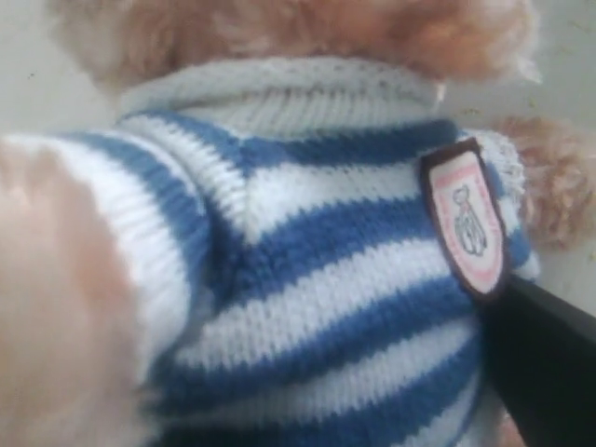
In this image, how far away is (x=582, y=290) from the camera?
0.569ft

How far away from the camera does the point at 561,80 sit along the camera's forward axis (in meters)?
0.188

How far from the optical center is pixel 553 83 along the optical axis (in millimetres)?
188

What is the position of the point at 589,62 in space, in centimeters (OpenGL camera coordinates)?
(11.9, 5.7, -18.8)

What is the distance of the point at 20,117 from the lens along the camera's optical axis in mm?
195

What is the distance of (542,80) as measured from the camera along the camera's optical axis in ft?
0.616

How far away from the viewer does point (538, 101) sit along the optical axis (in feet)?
0.613

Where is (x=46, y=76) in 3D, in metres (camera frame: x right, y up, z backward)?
(-0.106, 0.054, -0.197)

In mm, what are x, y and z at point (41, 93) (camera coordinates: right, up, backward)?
(-108, 46, -196)

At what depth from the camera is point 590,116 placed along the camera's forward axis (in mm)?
185

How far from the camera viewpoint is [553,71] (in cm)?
18.8

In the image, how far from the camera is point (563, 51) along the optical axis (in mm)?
189

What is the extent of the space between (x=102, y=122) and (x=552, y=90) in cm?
18.5
